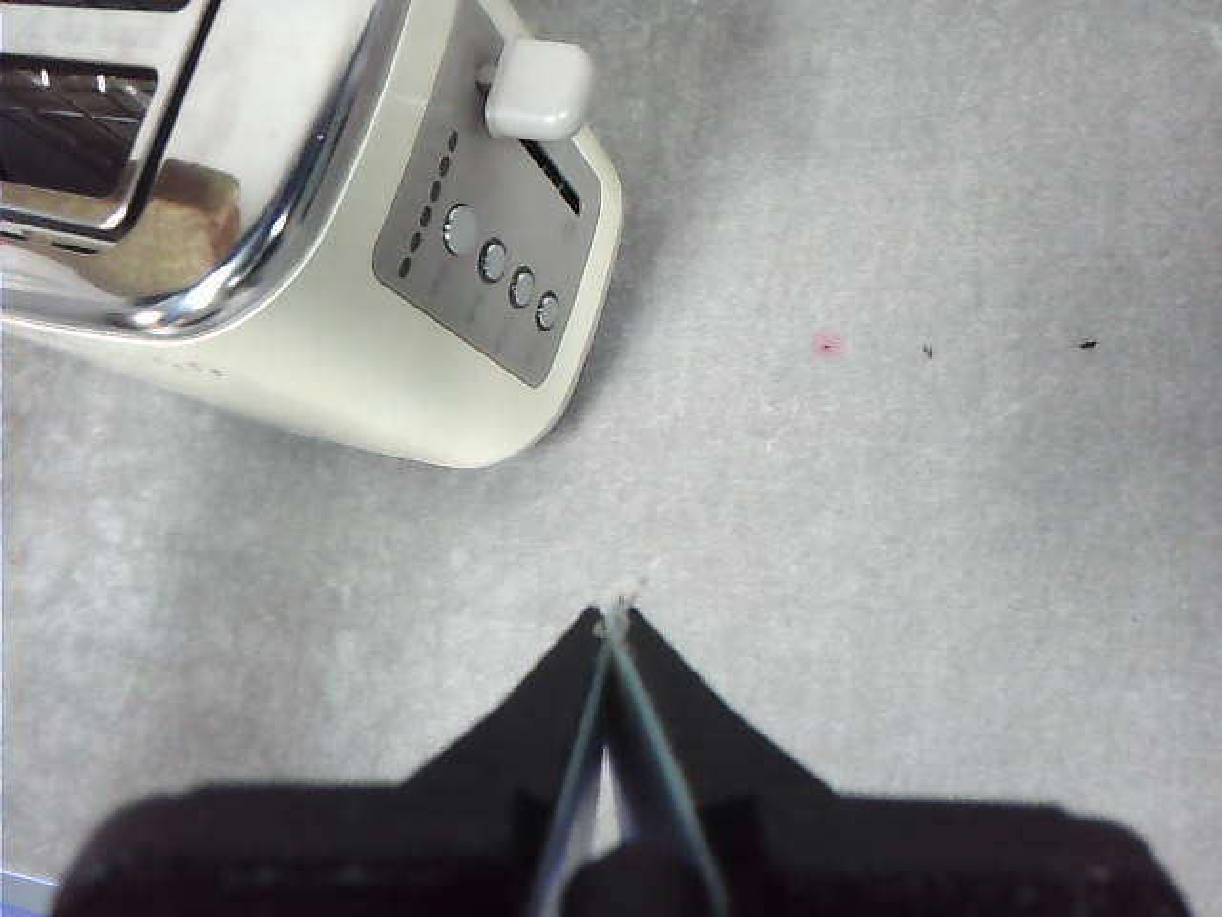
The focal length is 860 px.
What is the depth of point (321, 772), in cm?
37.2
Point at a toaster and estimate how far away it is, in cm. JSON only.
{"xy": [325, 218], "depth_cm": 20.7}
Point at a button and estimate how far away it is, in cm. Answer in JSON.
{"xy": [461, 234], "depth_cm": 25.2}
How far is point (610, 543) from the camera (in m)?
0.35
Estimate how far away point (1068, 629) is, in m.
0.29
